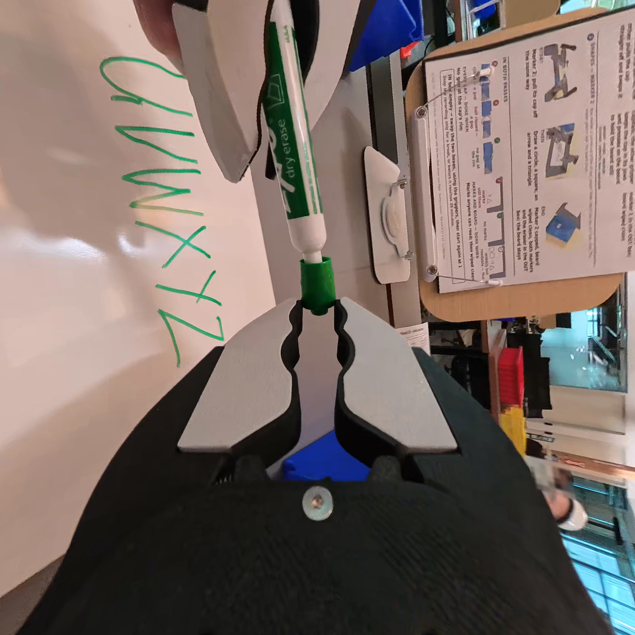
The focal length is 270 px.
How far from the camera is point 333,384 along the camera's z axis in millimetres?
347

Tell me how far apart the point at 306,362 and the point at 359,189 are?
285 millimetres

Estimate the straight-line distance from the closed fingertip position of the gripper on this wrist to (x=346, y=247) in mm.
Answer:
258

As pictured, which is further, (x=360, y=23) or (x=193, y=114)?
(x=193, y=114)

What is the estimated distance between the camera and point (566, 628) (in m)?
0.04

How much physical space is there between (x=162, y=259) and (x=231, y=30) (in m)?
0.14

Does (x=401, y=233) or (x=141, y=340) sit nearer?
(x=141, y=340)

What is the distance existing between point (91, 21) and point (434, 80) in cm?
34.2

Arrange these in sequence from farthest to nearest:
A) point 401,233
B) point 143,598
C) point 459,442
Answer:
point 401,233 → point 459,442 → point 143,598

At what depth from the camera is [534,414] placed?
3.45 metres

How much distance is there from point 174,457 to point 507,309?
416 millimetres

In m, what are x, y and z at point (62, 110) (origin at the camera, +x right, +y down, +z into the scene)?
(-0.143, -0.116, 0.149)

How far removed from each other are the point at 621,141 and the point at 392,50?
302mm

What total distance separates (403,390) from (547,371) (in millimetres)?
2671

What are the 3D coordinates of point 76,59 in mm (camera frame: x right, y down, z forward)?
(-140, -150, 155)

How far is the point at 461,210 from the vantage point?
13.62 inches

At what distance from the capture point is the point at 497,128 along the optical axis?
326mm

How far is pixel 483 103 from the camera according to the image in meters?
0.32

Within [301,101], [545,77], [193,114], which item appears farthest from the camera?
[545,77]

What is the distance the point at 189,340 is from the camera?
0.658 feet

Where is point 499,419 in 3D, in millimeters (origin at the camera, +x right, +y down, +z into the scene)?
(1051, 591, 1537)

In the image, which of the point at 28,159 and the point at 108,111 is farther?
the point at 108,111

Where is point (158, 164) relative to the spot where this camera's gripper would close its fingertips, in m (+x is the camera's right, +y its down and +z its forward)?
(-0.112, -0.100, 0.043)

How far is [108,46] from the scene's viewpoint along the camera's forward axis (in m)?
0.17

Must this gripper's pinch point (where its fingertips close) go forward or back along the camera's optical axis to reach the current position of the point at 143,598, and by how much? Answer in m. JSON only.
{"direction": "back", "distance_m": 0.105}

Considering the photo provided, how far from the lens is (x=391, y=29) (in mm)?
324

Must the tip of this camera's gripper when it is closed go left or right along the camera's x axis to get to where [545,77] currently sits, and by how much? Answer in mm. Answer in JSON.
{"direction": "right", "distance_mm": 264}
